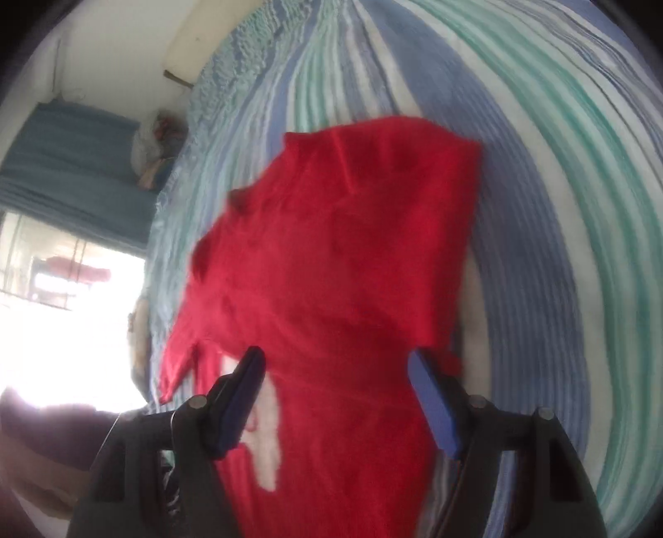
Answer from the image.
Operator: How far away does the blurred sweater at (352, 248) sit from the point where this was shot?
Robot: 14.8 centimeters
Operator: From where this photo was taken, how far away is the spot at (422, 236)?
Robot: 11.9 centimeters
Operator: Depth order question: does the spot at (390, 343) come after the spot at (123, 242) going away from the camera? Yes or no?
Robot: no
Operator: Q: distance between the spot at (523, 273) and the blurred sweater at (352, 248)?
Robot: 9.5 centimeters
Operator: Give me the range from the camera to the spot at (523, 273).
Robot: 9.2 centimeters
Operator: The spot at (392, 467) is how far from the camera?
Robot: 10.9 centimeters
Operator: how far the spot at (392, 467) from the spot at (123, 242)
Robot: 213.2 centimeters
